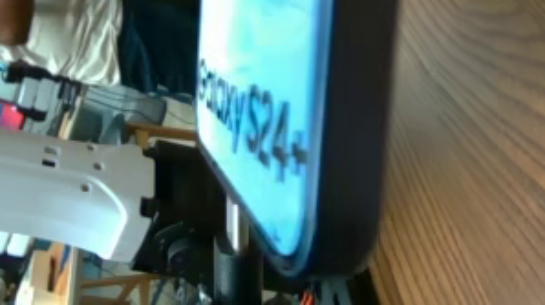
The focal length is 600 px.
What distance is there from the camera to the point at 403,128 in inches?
17.49

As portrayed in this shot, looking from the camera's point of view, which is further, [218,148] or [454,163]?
[454,163]

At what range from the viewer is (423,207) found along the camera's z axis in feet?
1.330

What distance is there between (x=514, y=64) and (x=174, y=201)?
227 mm

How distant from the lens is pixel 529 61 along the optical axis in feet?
1.155

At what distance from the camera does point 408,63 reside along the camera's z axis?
0.457m

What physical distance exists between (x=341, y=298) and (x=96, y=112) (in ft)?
7.505

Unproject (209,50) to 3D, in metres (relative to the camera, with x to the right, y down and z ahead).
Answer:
(-0.012, -0.019, 0.111)

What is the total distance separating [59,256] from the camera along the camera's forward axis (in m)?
1.740

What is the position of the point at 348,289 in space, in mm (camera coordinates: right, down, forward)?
(52, 93, 418)

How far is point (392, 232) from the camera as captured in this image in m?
0.427

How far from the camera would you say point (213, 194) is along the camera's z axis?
0.398m

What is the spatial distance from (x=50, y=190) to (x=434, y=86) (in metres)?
0.267

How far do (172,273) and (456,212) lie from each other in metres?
0.184

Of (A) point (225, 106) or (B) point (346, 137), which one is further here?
(A) point (225, 106)

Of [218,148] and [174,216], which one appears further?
[174,216]

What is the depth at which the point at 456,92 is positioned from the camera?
1.320 ft
